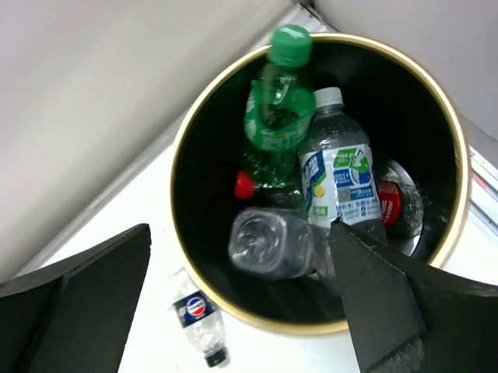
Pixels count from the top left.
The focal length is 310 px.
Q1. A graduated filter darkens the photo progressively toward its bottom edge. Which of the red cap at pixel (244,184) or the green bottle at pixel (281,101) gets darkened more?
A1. The red cap

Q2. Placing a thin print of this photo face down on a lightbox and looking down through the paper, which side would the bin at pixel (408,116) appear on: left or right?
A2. Left

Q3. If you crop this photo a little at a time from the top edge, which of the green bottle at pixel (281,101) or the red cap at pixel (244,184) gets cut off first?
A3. The green bottle

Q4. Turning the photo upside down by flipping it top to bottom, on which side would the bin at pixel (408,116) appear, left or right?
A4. Right

